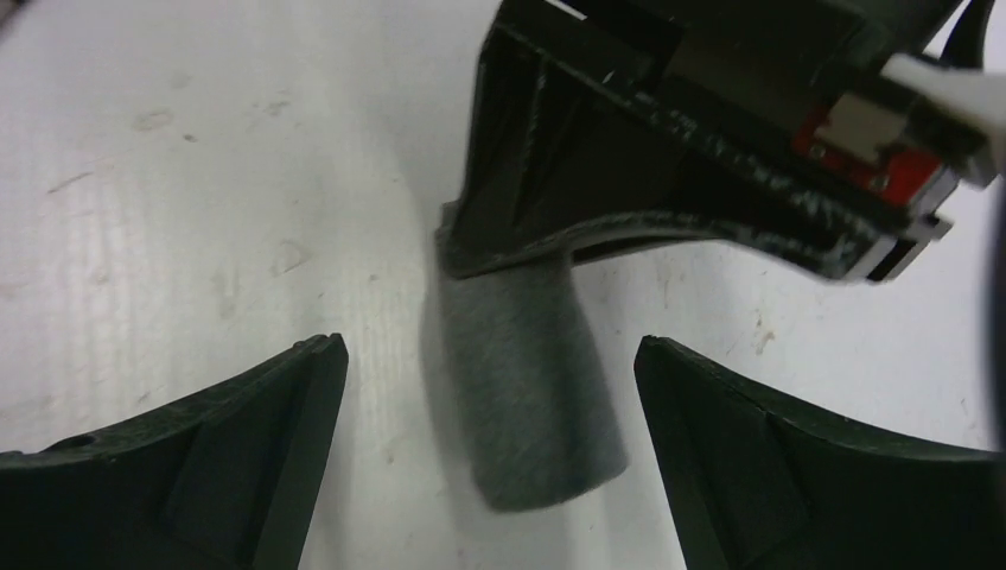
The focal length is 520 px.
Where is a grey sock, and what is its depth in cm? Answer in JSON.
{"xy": [534, 404], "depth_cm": 14.9}
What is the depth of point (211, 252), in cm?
16.0
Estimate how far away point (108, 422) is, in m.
0.142
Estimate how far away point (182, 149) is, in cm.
16.2
